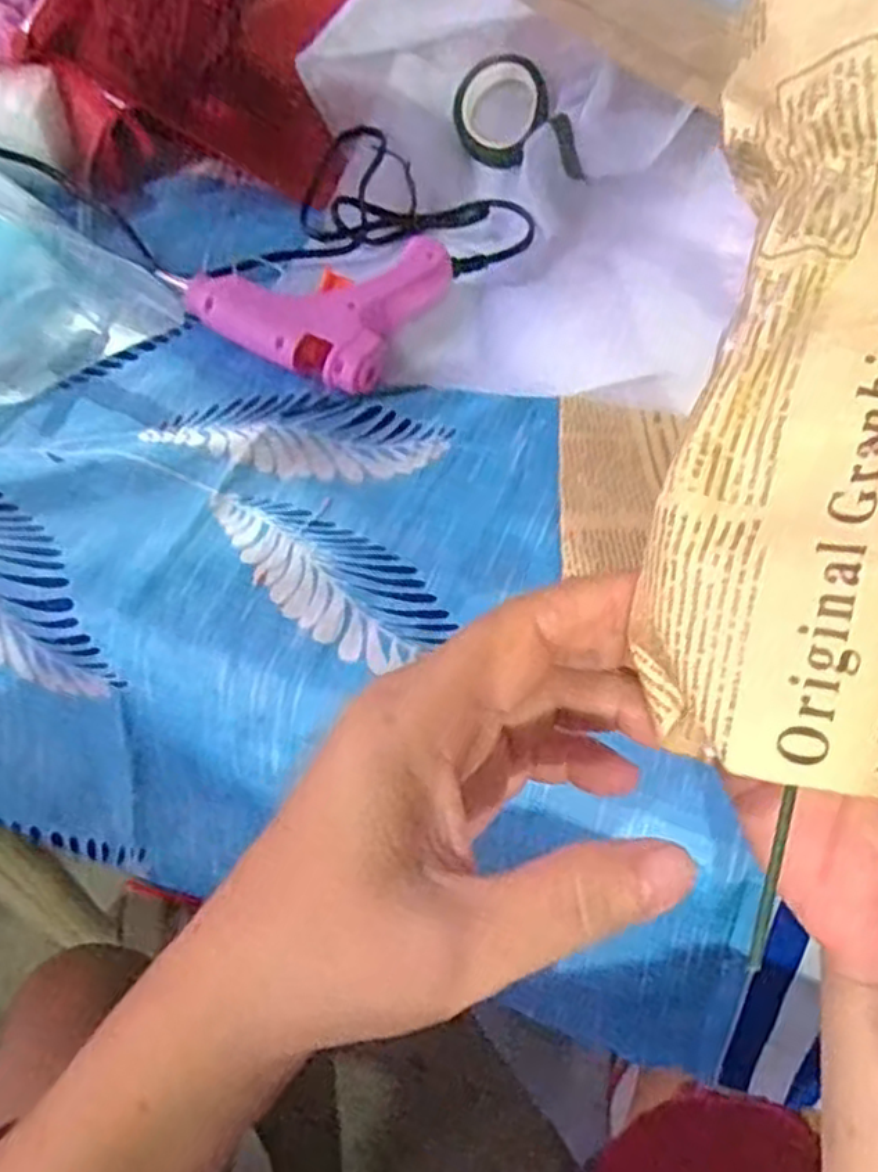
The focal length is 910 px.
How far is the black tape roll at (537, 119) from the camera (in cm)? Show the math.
Edges: (452, 121), (571, 122)
True size ≈ 7.1 cm
Size in pixels = √((571 − 452)² + (122 − 121)²) = 119 px
Distance = focal length × true size ÷ size in pixels = 910 × 7.1 ÷ 119 = 54.3 cm
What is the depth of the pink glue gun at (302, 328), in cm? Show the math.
Edges: (186, 311), (452, 264)
True size ≈ 13.5 cm
Size in pixels = √((452 − 186)² + (311 − 264)²) = 270 px
Distance = focal length × true size ÷ size in pixels = 910 × 13.5 ÷ 270 = 45.5 cm
